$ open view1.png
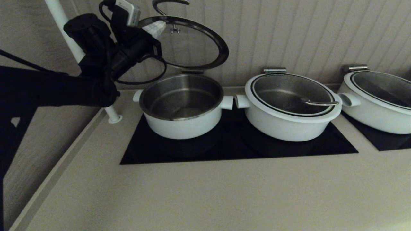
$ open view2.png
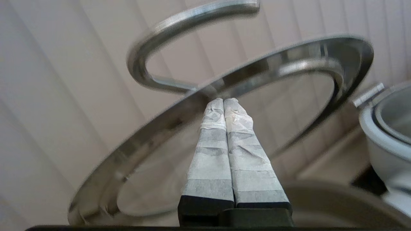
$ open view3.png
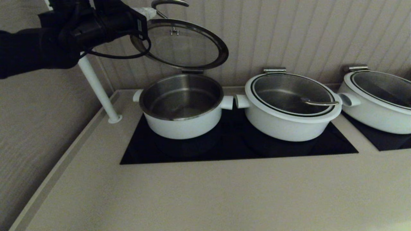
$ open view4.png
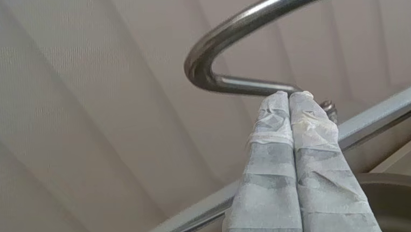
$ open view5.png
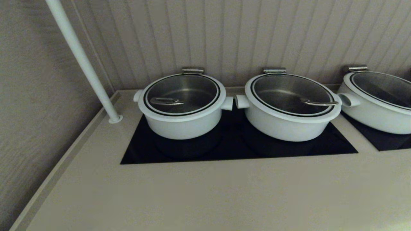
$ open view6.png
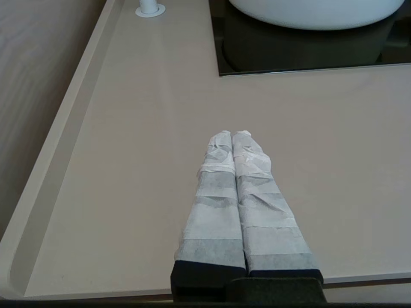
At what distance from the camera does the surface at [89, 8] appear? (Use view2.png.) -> 27.6 centimeters
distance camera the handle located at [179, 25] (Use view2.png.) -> 12.6 centimeters
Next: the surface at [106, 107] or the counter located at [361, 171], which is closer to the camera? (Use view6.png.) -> the counter located at [361, 171]
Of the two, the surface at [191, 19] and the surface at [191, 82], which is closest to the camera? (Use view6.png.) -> the surface at [191, 82]
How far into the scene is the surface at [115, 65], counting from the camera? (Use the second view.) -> 30.3 centimeters
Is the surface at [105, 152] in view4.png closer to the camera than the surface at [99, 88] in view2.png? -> no
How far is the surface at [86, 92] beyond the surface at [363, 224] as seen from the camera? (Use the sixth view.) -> 12.5 centimeters
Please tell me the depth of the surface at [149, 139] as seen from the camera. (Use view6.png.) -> 32.4 centimeters
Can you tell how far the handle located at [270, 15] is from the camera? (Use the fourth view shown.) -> 14.0 centimeters
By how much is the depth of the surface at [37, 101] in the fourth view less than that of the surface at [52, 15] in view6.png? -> 6.6 centimeters
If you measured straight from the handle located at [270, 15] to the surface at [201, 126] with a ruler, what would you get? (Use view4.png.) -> 26.2 centimeters
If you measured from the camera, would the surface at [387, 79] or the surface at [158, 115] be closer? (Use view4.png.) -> the surface at [158, 115]
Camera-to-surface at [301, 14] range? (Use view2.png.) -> 40.7 centimeters
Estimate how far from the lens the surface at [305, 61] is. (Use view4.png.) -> 40.2 centimeters
